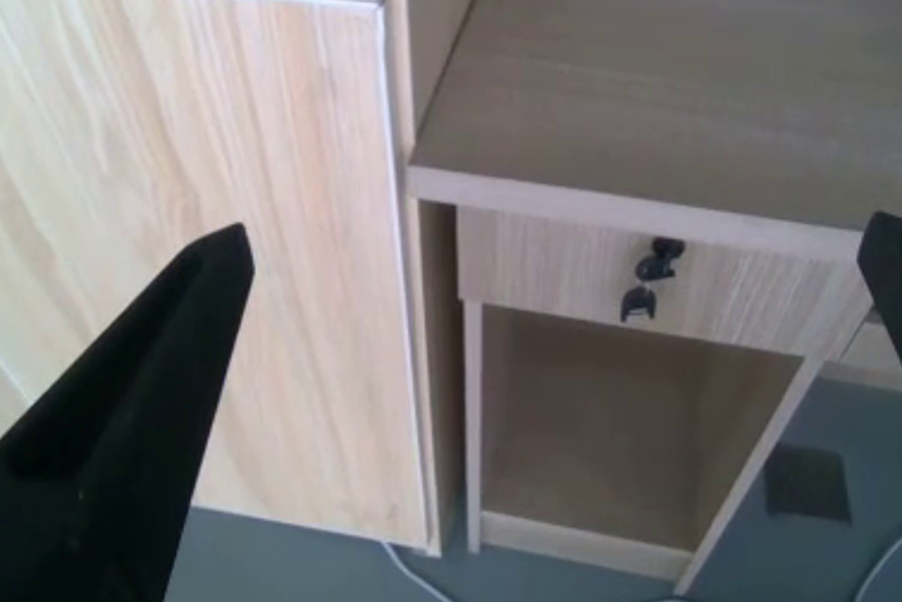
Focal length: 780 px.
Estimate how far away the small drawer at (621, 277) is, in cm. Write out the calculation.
True size ≈ 29.2 cm
Edge pixels: (460, 253), (861, 315)
Size in the image = sqrt((861 - 460)^2 + (315 - 253)^2) = 406 px
Distance = focal length * true size / size in the image = 780 * 29.2 / 406 = 56.1 cm
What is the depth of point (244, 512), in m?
1.08
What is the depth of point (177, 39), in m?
0.48
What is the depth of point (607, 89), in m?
0.57
